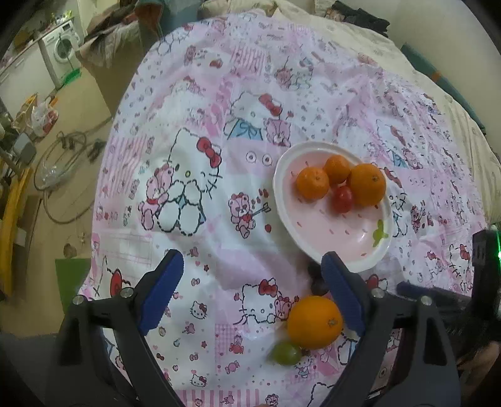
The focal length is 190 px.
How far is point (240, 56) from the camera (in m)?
0.354
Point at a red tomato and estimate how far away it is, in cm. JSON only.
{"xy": [342, 199], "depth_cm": 24.3}
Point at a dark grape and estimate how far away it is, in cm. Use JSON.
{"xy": [316, 283], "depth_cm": 20.1}
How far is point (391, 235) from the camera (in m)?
0.225
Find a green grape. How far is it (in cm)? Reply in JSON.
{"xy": [286, 353], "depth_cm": 15.1}
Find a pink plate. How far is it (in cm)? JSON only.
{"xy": [316, 237], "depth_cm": 23.1}
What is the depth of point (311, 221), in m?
0.242
